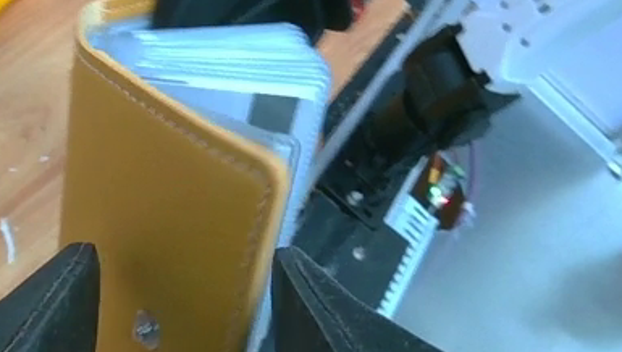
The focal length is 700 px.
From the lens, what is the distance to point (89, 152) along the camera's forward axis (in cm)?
16.1

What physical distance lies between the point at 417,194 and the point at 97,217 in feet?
1.834

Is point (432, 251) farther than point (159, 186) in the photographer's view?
Yes

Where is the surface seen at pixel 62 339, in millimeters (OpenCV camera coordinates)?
(-38, 25, 101)

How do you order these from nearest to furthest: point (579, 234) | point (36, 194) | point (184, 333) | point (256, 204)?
point (256, 204) → point (184, 333) → point (36, 194) → point (579, 234)

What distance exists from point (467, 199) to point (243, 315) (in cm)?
61.3

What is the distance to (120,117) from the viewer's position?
5.91 inches

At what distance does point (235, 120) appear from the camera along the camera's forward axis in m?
0.170

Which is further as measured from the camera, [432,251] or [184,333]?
[432,251]

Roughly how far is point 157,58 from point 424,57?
17.96 inches

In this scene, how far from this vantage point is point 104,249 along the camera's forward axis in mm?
167

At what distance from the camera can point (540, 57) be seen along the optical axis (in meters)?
0.551

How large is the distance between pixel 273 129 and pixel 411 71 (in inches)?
17.80

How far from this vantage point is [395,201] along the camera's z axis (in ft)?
2.229

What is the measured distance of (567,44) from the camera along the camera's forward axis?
544 millimetres

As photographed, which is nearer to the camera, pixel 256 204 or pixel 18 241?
pixel 256 204

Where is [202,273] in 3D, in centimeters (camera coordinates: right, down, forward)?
(-2.3, 2.1, 14.8)

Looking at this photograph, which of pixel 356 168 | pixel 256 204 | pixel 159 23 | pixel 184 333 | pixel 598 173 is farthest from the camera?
pixel 598 173

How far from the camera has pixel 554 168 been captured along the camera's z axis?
854 mm

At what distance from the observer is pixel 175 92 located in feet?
0.550

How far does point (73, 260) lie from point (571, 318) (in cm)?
70.0

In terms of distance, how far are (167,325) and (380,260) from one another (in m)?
0.484

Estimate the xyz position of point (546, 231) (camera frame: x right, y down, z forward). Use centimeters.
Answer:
(24.2, 5.8, 79.0)
